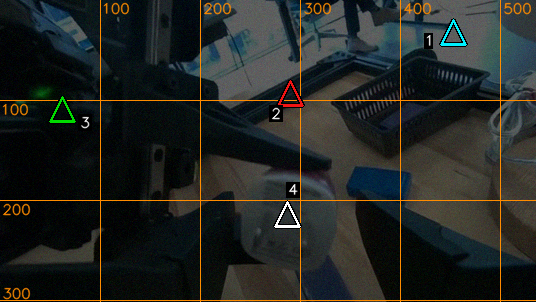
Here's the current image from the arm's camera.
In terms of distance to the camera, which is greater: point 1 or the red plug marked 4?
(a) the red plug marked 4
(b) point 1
(b)

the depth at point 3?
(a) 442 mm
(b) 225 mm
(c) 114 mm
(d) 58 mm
(c)

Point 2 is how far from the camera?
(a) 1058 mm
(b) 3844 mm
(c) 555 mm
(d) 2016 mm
(c)

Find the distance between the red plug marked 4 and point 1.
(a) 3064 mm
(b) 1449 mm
(a)

